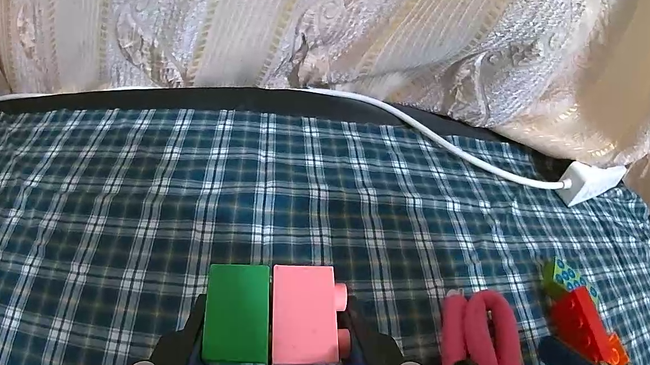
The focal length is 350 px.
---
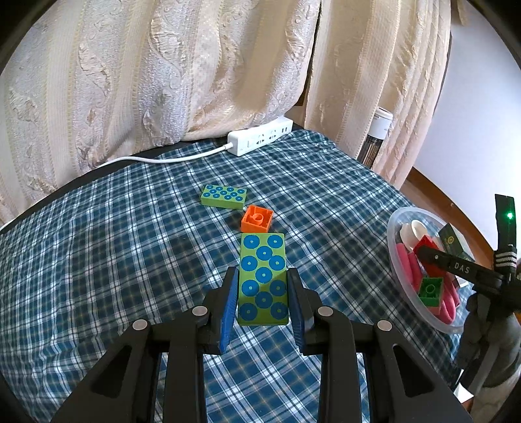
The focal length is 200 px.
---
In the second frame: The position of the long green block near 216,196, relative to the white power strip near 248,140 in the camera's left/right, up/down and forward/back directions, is 3.7 centimeters left, 12.3 centimeters down and 9.9 centimeters back.
